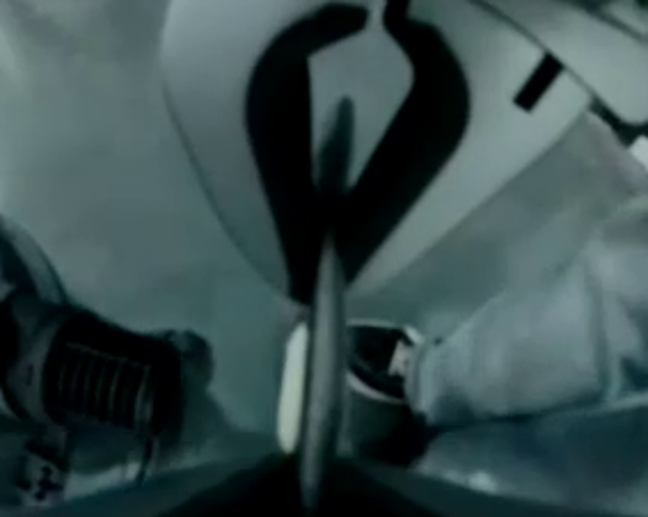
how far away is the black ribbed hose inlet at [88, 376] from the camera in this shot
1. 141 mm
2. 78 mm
1
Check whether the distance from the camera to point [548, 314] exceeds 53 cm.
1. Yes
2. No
2
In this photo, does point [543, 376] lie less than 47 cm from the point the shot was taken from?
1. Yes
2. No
1
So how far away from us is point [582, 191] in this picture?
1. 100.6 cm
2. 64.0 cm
1
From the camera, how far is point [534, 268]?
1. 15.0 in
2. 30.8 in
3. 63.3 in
2
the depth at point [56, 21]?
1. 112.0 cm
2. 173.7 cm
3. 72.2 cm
1
